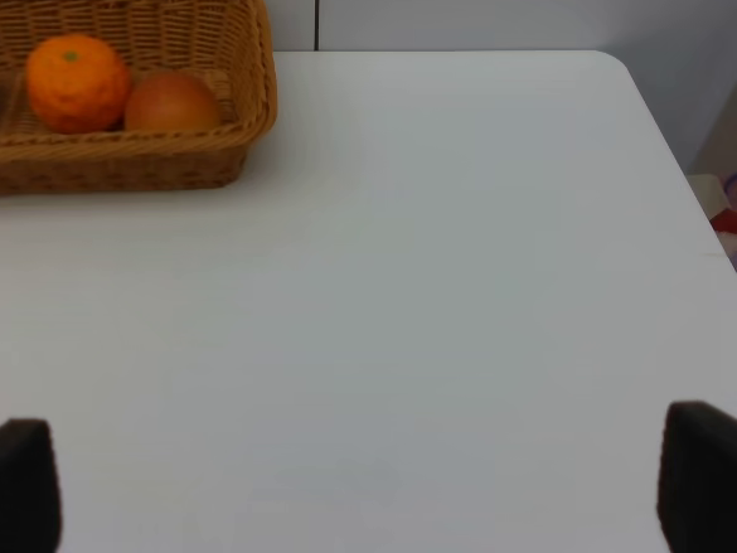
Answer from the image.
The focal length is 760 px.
| Euclidean distance to the tan basket at (108,156) from fingertips | 39.1 centimetres |
